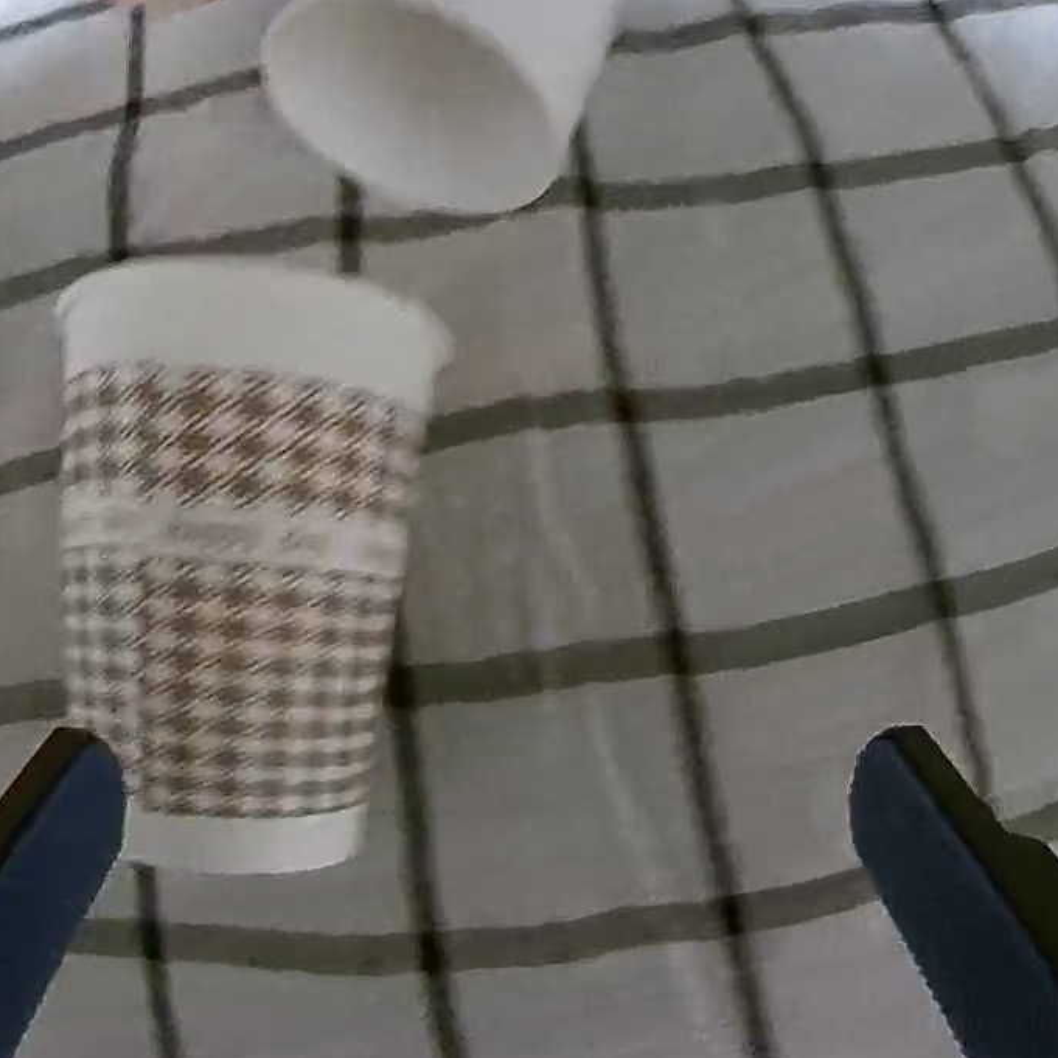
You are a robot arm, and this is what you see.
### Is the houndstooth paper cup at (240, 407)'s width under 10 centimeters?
Yes.

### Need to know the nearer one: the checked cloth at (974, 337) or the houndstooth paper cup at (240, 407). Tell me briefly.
The houndstooth paper cup, I think.

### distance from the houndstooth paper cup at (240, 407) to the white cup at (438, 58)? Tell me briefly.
roughly 8.4 centimeters

